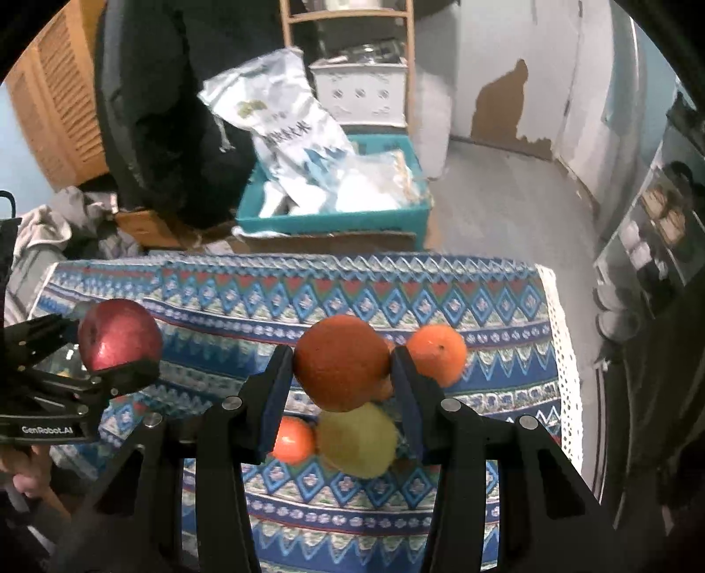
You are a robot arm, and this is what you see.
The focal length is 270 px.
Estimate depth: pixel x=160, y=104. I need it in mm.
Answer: 369
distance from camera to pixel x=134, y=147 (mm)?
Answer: 419
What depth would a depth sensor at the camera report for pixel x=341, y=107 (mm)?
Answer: 557
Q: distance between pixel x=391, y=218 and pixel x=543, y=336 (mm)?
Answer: 305
